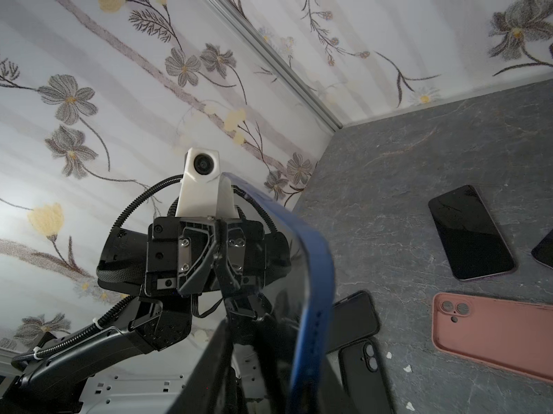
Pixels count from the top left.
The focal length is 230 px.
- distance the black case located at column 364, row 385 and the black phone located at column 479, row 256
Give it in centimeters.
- about 25.2 centimeters
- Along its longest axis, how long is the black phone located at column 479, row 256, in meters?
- about 0.140 meters
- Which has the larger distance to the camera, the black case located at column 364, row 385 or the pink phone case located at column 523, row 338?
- the black case
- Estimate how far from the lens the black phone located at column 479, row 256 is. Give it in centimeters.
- about 33.5 centimeters
